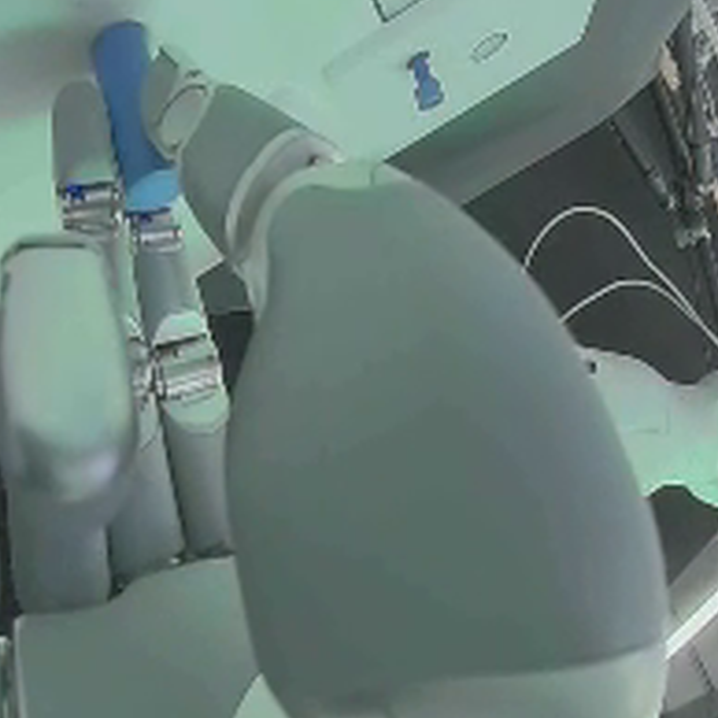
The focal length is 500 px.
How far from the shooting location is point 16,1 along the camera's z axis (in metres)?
0.088

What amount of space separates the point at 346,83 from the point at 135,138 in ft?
0.418

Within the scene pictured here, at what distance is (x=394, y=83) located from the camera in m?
0.232

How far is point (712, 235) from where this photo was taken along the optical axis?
2.299 ft

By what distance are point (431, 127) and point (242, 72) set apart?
0.630 ft

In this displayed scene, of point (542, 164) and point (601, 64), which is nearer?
point (601, 64)

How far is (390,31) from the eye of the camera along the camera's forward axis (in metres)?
0.186

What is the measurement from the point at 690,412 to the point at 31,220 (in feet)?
1.774

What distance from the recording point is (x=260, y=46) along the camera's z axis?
0.159 m

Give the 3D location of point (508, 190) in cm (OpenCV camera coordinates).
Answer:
(23.1, -19.6, 72.5)

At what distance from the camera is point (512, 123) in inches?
17.12

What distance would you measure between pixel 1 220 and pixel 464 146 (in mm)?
370

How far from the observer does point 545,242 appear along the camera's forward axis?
72.9cm

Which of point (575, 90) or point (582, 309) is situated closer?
point (575, 90)

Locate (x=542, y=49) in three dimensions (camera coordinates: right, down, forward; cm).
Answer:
(12.6, -15.6, 29.4)

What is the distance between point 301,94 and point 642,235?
0.697 meters

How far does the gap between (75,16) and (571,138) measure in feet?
2.317

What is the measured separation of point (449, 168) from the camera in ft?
1.550

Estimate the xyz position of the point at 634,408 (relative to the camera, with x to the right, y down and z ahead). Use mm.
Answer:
(236, 40, 402)

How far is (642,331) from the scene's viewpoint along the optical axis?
736 millimetres
